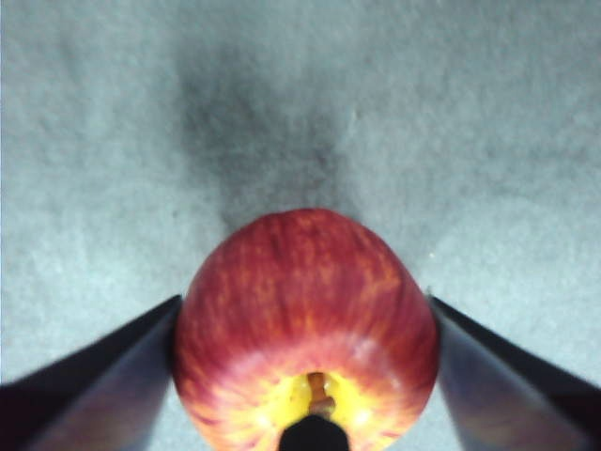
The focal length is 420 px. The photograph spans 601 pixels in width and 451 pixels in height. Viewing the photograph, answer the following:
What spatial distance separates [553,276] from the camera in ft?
0.53

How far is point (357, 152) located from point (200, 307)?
0.08 m

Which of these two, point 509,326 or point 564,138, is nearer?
point 564,138

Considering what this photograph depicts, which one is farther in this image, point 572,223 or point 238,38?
point 572,223

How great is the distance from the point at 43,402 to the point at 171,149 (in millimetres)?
95

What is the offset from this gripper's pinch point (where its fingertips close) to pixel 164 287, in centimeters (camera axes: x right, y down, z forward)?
(-5.5, -0.2, 2.8)

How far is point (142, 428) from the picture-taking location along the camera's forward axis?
10.0 centimetres

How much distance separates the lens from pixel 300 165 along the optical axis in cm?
14.7

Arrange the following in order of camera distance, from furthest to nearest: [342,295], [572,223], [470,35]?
[572,223], [470,35], [342,295]

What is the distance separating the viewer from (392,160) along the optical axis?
0.15 m

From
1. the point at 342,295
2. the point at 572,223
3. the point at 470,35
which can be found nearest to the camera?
the point at 342,295

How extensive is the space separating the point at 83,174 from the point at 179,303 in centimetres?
6.3

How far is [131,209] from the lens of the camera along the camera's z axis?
0.498 feet

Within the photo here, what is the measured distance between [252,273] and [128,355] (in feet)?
0.10

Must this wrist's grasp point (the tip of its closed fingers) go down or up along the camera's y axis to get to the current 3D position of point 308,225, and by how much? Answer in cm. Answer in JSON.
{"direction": "up", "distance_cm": 2.5}

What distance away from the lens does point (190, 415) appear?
103 millimetres

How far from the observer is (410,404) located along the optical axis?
0.332ft

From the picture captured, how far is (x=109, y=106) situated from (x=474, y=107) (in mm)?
120

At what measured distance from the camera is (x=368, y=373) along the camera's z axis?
95 millimetres

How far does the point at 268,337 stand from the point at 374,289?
0.03m

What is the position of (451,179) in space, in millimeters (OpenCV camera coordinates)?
(50, -16, 149)

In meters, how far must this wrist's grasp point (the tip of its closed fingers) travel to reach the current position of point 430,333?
0.04

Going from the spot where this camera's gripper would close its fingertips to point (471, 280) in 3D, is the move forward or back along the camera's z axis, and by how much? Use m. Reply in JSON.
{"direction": "forward", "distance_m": 0.028}

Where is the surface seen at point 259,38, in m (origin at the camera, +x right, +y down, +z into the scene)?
(-0.015, -0.058, 0.133)

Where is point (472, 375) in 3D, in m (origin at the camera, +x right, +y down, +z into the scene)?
(0.039, 0.036, 0.101)

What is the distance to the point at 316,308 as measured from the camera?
3.60 inches

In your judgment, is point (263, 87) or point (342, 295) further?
point (263, 87)
